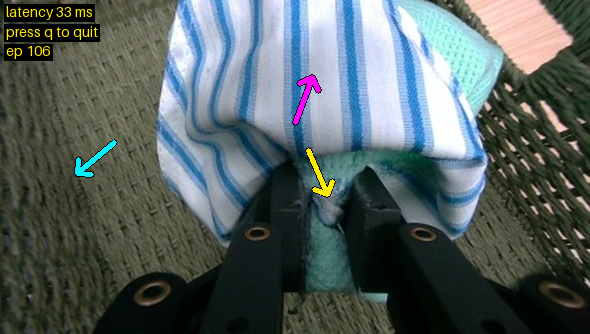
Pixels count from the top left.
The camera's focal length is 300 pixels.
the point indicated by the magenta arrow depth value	0.08 m
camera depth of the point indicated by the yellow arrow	0.09 m
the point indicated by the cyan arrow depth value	0.21 m
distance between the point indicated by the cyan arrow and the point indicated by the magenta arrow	0.20 m
